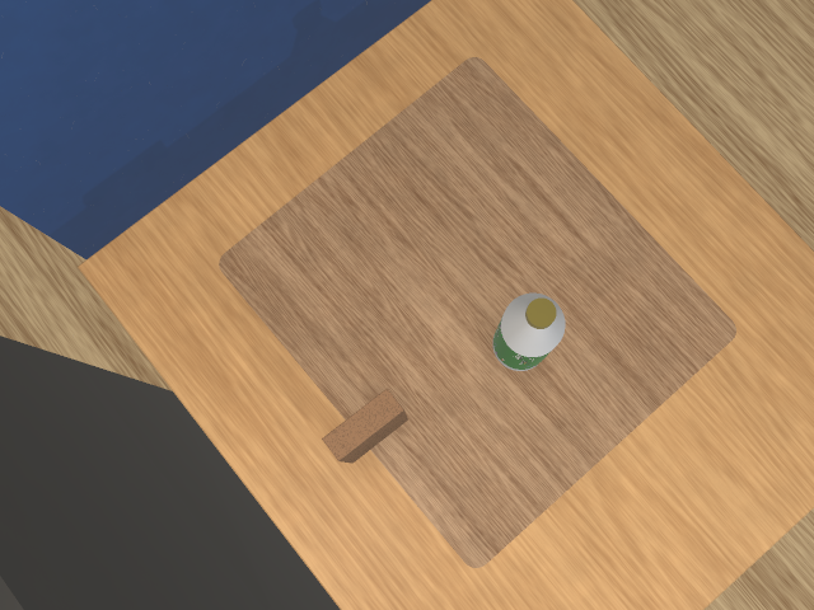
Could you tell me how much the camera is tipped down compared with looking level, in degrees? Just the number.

78

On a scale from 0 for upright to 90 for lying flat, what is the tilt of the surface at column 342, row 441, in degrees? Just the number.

90

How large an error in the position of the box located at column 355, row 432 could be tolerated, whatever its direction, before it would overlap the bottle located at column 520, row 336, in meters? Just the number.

0.13

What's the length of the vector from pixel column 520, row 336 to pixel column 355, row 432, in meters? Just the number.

0.20

